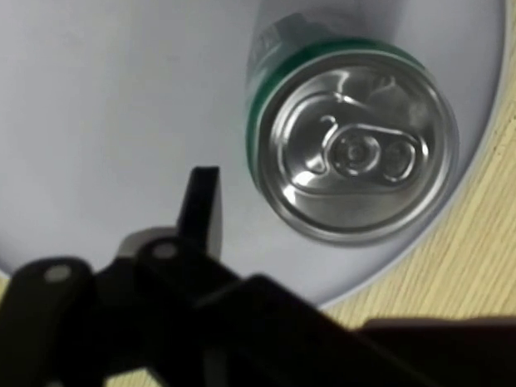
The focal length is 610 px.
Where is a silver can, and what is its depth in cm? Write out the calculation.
Pixel: (351, 127)
Edge pixels: (247, 127), (455, 127)
Apparent span = 455 - 247 = 208 px
True span ≈ 5.4 cm
Depth = focal length × true span / apparent span = 610 × 5.4 / 208 = 15.8 cm
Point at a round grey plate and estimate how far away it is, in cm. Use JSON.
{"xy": [52, 31], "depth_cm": 25.7}
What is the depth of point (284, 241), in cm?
27.7
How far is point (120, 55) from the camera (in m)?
0.259
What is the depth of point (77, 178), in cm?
27.4
